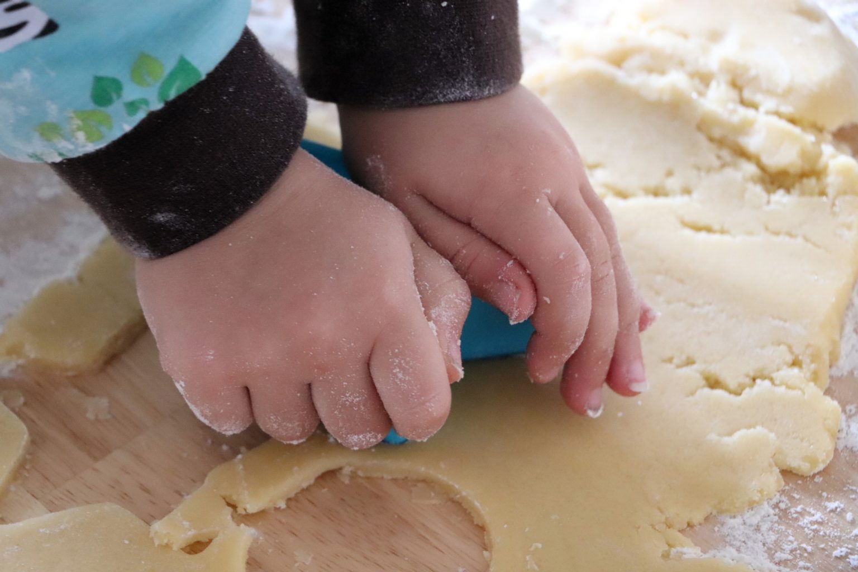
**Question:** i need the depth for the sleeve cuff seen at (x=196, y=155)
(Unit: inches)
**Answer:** 9.8 in

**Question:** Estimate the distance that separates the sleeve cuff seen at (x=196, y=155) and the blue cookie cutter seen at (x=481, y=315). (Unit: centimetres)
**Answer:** 8.6 cm

